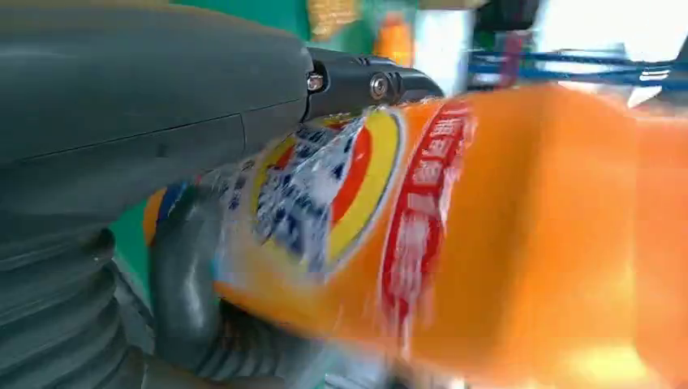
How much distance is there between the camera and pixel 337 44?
0.510 m

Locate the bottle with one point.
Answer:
[528,243]

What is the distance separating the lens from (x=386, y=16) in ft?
2.065

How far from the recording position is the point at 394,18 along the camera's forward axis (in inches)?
25.64
